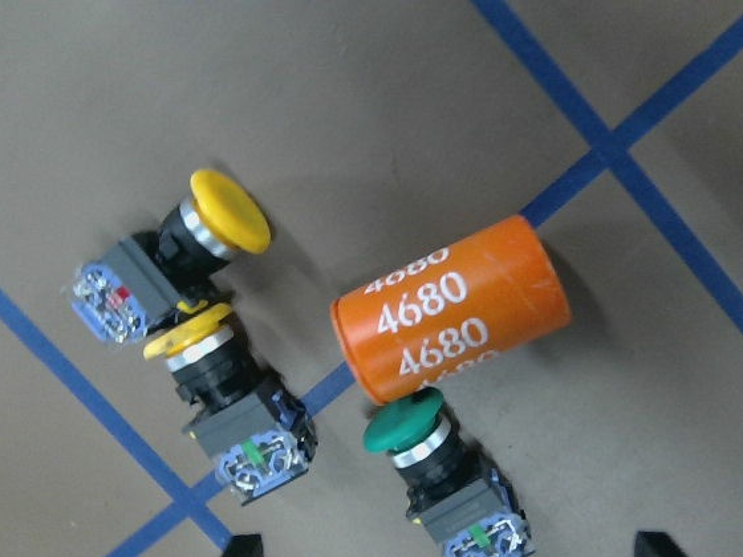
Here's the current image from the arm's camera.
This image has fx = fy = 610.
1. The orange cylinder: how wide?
Approx. 4.3 centimetres
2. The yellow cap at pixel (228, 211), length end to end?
Approx. 3.8 centimetres
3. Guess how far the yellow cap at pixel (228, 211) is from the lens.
Approx. 22.8 centimetres
